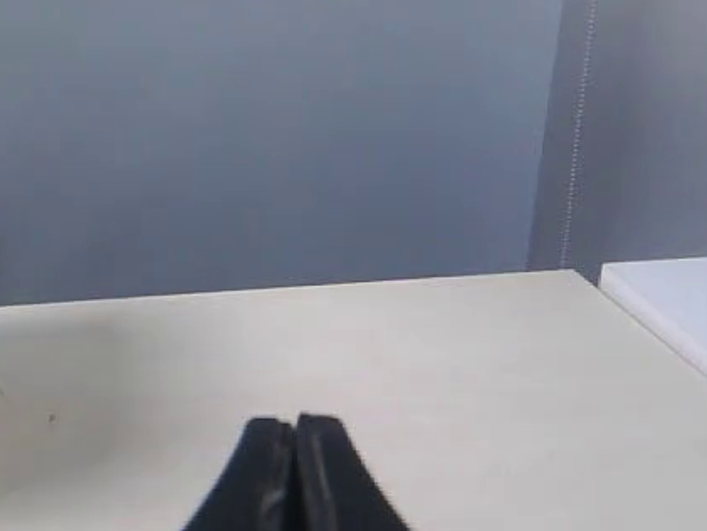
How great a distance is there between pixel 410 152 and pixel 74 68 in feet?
1.312

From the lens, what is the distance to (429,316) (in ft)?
2.193

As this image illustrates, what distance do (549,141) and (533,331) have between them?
0.494m

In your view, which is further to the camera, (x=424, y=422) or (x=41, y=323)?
(x=41, y=323)

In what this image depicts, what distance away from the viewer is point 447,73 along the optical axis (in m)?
0.983

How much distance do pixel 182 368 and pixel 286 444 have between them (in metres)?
0.491

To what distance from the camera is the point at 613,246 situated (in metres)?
1.069

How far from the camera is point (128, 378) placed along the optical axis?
0.568 meters

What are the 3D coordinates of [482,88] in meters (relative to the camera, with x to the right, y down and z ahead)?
(0.154, -0.213, 1.004)

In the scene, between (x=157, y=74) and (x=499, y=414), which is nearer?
(x=499, y=414)

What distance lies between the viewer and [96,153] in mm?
908

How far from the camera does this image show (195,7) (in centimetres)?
87.4

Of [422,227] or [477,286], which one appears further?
[422,227]

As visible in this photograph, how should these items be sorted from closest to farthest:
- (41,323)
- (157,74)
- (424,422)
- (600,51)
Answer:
(424,422) < (41,323) < (157,74) < (600,51)

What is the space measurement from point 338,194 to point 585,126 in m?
0.323

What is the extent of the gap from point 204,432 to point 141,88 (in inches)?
19.81

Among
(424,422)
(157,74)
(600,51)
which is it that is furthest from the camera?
(600,51)

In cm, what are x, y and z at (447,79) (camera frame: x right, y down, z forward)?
(11.1, -22.0, 98.6)

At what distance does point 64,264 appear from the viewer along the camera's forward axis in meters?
0.948

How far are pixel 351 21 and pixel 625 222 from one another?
0.418 metres

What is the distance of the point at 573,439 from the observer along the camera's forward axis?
0.521 meters

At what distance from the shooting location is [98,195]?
927mm

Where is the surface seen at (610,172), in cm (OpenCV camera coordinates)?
(31.4, -11.5, 104.3)
